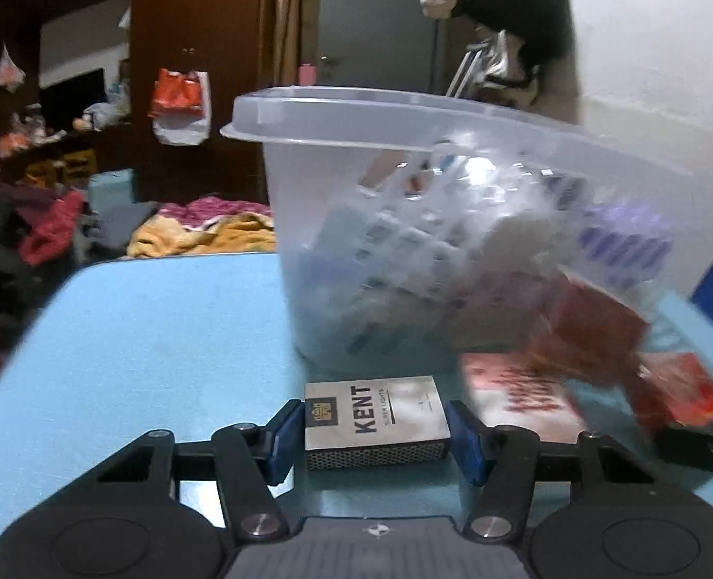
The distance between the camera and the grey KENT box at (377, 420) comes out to five inches.
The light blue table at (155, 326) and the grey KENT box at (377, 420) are six inches apart.
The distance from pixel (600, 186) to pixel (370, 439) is six inches.
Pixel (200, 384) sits seven inches from the camera.
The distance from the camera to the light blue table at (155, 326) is eight inches.
